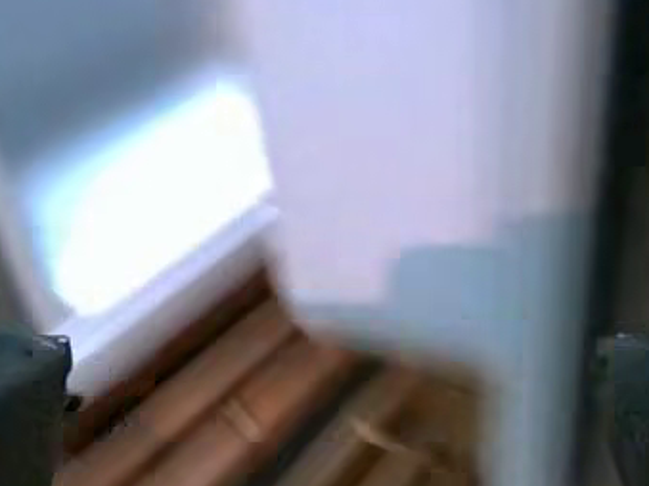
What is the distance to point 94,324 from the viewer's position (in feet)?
0.92

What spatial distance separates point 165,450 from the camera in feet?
0.95

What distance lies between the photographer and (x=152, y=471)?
0.928ft

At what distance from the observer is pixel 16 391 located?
7.8cm

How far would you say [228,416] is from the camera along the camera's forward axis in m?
0.31

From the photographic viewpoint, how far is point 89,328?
0.28m

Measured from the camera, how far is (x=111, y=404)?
0.936 ft

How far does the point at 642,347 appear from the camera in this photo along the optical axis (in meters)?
0.09
